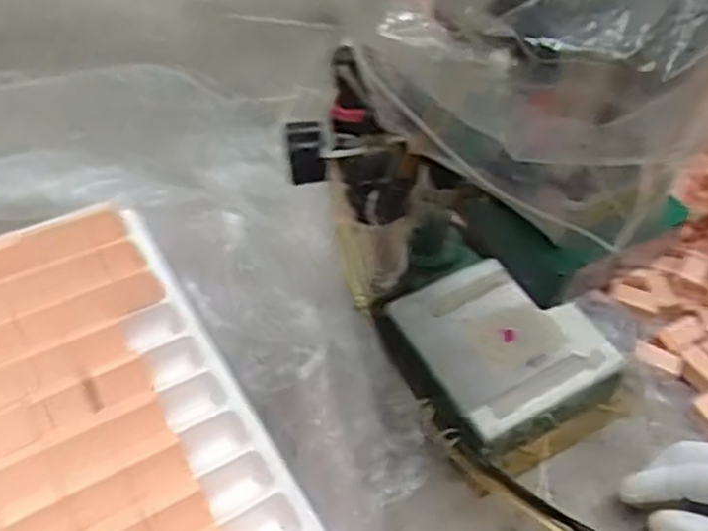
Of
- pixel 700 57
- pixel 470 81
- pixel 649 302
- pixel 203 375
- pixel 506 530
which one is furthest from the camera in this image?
pixel 649 302

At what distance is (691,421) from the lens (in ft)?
1.73

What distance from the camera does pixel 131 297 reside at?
0.46 metres

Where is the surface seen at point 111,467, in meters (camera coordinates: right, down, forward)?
(-0.124, 0.103, 0.377)

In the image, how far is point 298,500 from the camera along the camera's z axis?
383 millimetres

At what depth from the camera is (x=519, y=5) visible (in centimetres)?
27.4

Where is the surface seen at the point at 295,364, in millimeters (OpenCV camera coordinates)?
(-34, 59, 438)

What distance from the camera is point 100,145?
25.98 inches

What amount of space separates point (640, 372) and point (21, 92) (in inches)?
21.36

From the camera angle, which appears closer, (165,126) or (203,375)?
(203,375)

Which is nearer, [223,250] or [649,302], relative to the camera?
[223,250]

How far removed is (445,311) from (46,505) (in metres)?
0.29

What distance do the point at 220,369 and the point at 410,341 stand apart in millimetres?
146

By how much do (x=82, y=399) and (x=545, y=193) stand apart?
10.51 inches

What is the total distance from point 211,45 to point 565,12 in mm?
570

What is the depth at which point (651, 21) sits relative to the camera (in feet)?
0.85

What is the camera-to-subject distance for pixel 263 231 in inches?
18.86

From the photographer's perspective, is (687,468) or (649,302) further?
(649,302)

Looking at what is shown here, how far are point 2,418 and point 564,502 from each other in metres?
0.35

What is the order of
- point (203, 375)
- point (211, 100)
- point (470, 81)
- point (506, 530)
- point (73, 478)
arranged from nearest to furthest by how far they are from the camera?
point (470, 81) < point (73, 478) < point (203, 375) < point (506, 530) < point (211, 100)

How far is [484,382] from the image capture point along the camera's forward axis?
1.632 ft

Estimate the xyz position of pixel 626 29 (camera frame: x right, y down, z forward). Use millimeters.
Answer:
(96, -83, 263)

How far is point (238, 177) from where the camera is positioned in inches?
23.48
